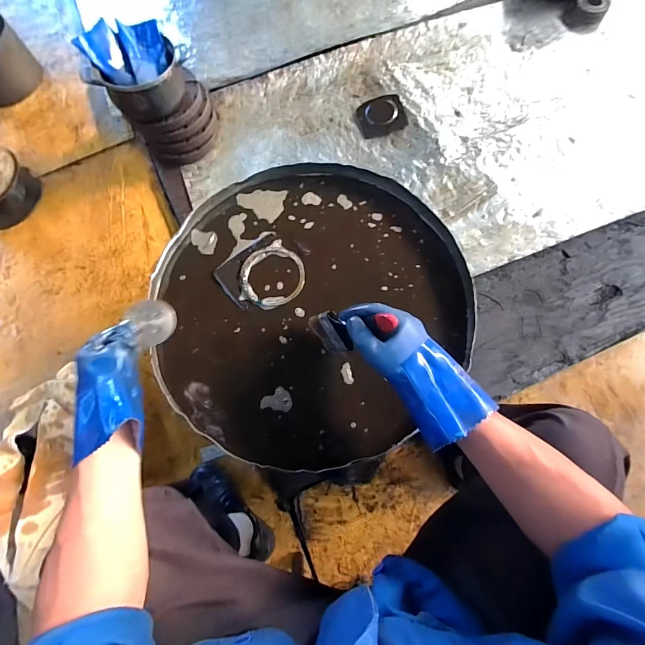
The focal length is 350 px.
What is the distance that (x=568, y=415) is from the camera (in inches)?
18.38

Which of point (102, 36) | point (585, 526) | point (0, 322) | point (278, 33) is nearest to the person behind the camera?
point (585, 526)

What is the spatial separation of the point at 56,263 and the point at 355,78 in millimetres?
1217

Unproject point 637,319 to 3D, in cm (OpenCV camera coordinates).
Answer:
(91.6, -1.0, 103.2)

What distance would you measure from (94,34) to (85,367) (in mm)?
1039

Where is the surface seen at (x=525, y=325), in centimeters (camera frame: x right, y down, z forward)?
(57.8, 1.0, 101.0)

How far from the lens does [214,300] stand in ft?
2.140

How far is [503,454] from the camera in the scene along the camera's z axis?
39.5 centimetres

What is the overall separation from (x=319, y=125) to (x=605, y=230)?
0.992m

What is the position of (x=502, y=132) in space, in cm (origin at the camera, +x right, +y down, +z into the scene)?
(61.3, -64.8, 120.6)

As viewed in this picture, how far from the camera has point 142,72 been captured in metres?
1.017

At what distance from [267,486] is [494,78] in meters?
1.593

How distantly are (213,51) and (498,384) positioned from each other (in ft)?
5.273

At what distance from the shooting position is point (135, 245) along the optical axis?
115.8 centimetres

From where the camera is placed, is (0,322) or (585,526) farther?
(0,322)

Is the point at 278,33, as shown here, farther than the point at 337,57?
Yes

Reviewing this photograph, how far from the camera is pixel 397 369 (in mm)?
436

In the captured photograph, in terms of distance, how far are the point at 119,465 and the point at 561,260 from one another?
3.945 feet

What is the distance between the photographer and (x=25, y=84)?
1362 millimetres

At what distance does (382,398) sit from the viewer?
576 millimetres

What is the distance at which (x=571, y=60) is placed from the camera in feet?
4.384

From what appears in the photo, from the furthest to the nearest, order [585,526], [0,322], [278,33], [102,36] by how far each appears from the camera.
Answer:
[278,33], [0,322], [102,36], [585,526]

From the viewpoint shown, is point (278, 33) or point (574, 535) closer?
point (574, 535)
